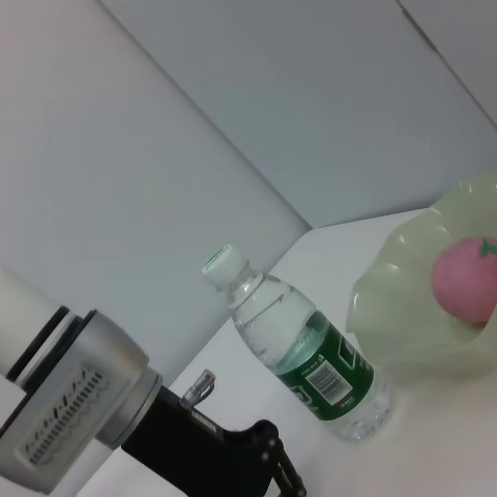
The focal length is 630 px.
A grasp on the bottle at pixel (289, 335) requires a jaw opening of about 57 millimetres.
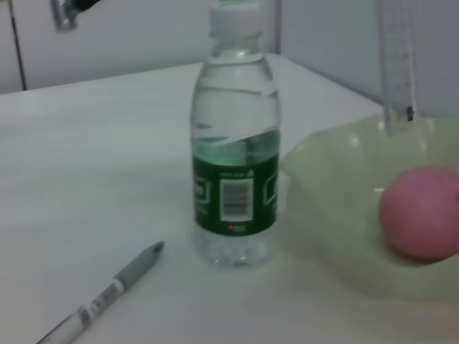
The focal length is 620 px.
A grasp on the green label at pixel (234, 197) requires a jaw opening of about 55 millimetres.
